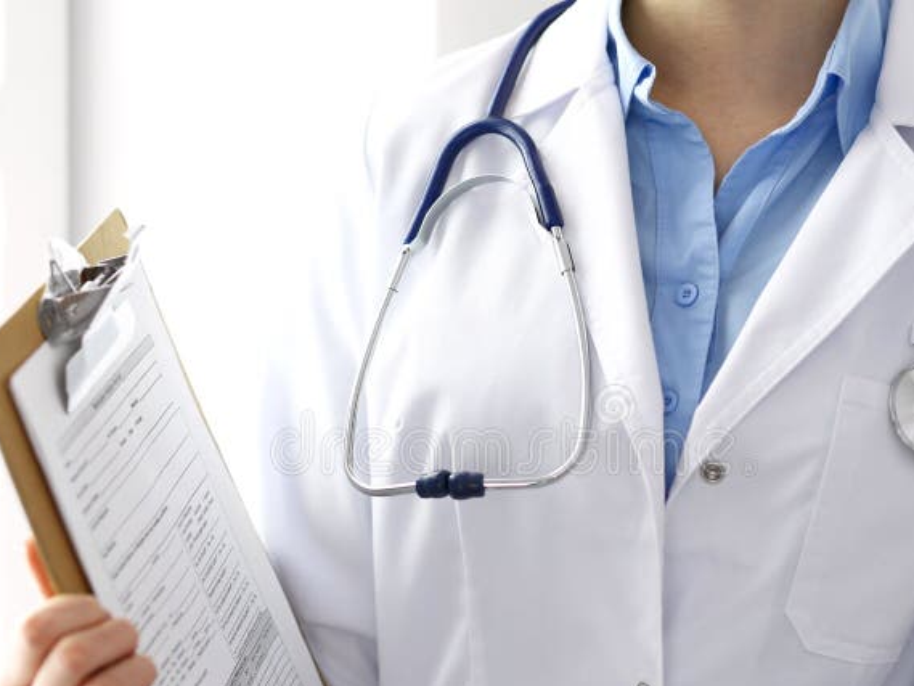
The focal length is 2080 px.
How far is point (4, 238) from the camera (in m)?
1.314
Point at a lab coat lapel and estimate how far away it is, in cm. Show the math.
Position in the image: (611, 267)
Opposite edges: (582, 87), (656, 505)
Apparent span = sqrt((656 - 582)**2 + (505 - 87)**2) = 424 px
Actual span ~ 20.7 cm
Distance from the camera = focal length * actual span / apparent span = 2080 * 20.7 / 424 = 101.5 cm
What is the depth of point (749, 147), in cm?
104.5
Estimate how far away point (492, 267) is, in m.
1.035
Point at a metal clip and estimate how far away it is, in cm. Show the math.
Position in the image: (74, 298)
Opposite edges: (42, 334), (121, 256)
Apparent span = sqrt((121 - 42)**2 + (334 - 256)**2) = 111 px
Actual span ~ 4.6 cm
Distance from the camera = focal length * actual span / apparent span = 2080 * 4.6 / 111 = 86.2 cm
